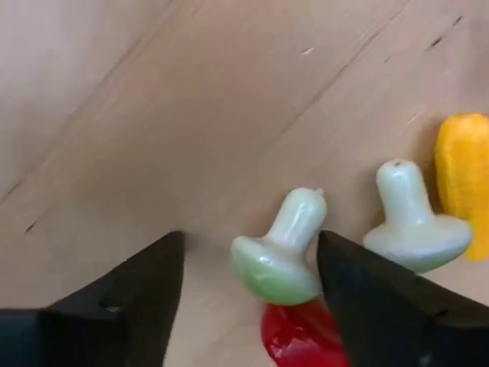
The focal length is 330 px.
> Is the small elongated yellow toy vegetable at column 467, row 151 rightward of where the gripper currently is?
yes
